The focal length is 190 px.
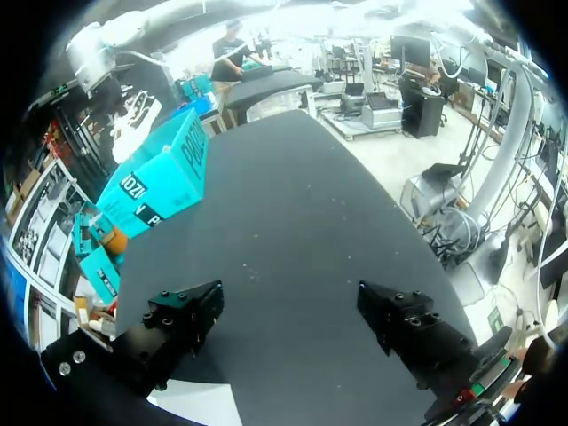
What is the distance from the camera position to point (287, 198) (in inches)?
14.52

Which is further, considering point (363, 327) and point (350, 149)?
point (350, 149)

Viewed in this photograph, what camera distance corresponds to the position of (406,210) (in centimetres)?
98.1

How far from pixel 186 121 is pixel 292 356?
60.2cm

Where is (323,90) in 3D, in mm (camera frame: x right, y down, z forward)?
(561, -2120, 2522)

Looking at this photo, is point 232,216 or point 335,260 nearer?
point 335,260

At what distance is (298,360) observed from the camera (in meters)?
0.193

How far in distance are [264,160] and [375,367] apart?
1.625ft

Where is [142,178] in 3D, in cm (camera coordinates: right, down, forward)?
(-32.2, -8.8, 31.1)

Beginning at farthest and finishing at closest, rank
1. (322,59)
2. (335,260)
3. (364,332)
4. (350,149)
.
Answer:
(322,59) → (350,149) → (335,260) → (364,332)

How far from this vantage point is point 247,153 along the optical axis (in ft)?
1.691

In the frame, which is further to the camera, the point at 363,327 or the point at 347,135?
the point at 347,135

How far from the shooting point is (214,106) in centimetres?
117.7

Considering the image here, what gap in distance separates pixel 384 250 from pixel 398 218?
7.2 centimetres

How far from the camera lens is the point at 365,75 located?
1.484 meters

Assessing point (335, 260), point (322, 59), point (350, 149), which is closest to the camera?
point (335, 260)

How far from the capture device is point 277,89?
3.489 ft

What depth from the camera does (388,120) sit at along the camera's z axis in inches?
62.21

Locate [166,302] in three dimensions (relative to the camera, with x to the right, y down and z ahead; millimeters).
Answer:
(-56, 38, 65)

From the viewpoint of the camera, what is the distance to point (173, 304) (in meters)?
0.065

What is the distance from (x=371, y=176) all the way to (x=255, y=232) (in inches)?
10.41

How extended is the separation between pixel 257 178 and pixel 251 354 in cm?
35.8

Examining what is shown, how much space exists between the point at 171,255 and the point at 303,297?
0.289 metres
